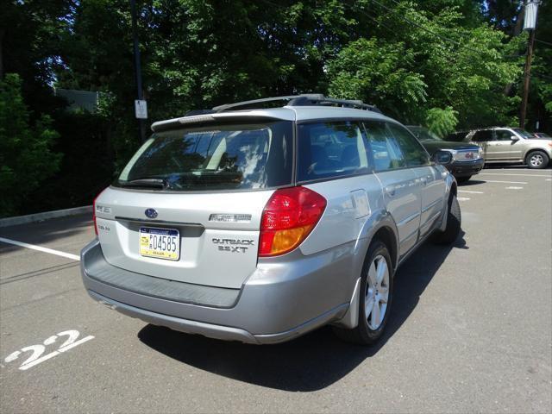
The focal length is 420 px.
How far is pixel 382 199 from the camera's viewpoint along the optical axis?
10.3 ft

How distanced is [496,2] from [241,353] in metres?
37.3

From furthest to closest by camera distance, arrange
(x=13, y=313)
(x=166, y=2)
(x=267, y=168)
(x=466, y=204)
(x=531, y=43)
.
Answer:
(x=531, y=43) → (x=166, y=2) → (x=466, y=204) → (x=13, y=313) → (x=267, y=168)

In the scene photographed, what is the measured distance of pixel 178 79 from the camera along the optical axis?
11719mm

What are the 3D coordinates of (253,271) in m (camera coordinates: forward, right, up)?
(2.29, -0.12, -0.35)

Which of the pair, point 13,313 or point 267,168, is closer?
point 267,168

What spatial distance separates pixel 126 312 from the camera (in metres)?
2.71

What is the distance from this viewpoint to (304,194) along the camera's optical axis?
7.91ft

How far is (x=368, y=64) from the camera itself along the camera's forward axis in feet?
46.6

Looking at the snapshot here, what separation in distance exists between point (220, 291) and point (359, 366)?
114cm

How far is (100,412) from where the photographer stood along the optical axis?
7.95 feet

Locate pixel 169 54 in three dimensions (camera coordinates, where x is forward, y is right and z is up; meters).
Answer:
(12.06, -3.03, 4.33)

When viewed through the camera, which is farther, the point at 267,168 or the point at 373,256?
the point at 373,256

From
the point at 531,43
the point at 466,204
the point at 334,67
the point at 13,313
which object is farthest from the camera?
the point at 531,43

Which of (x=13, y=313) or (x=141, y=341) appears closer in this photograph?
(x=141, y=341)

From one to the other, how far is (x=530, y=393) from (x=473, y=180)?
12327 mm

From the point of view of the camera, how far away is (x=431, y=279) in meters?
4.44

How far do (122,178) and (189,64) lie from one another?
33.0ft

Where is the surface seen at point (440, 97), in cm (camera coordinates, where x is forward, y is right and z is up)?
(1866, 723, 480)

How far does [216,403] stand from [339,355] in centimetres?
94

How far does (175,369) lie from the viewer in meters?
2.85

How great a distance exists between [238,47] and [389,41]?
721 centimetres

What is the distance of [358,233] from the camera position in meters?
2.72
